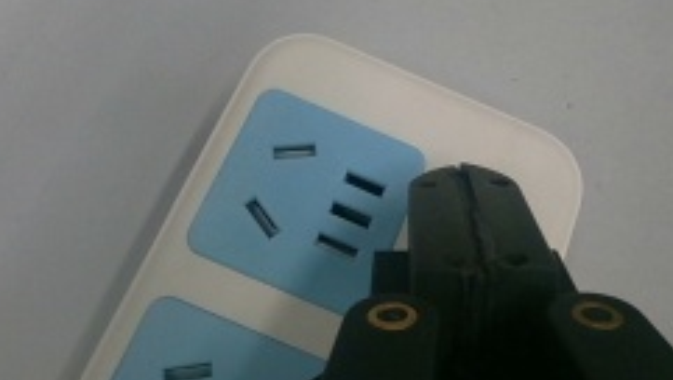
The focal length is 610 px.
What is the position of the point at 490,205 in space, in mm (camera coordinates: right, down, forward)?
(23, 2, 90)

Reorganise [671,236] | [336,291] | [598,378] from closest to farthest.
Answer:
1. [598,378]
2. [336,291]
3. [671,236]

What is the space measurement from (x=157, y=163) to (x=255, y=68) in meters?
0.04

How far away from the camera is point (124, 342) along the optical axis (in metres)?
0.11

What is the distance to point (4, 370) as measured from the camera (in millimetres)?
133

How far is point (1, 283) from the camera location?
0.14m

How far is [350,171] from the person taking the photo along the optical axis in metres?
0.12

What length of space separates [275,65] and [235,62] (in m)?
0.03

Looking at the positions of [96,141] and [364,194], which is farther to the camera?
[96,141]

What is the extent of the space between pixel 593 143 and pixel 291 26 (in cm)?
8.2

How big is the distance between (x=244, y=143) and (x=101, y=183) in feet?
0.15

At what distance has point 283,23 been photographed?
0.15 meters

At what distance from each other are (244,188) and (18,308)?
6.0cm

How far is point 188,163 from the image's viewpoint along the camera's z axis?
14.5 centimetres

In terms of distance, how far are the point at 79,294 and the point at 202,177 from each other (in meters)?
0.04

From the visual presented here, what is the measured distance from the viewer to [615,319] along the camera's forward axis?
0.06 meters

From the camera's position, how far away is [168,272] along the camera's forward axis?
0.11 meters

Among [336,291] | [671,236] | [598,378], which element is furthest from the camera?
[671,236]

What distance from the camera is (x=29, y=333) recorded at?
135 mm

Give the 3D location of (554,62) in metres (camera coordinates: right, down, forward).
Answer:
(0.057, -0.033, 0.154)

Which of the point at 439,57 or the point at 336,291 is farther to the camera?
the point at 439,57

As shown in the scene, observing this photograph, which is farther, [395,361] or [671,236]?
[671,236]

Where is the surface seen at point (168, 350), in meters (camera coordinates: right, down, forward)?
(-0.028, 0.027, 0.107)
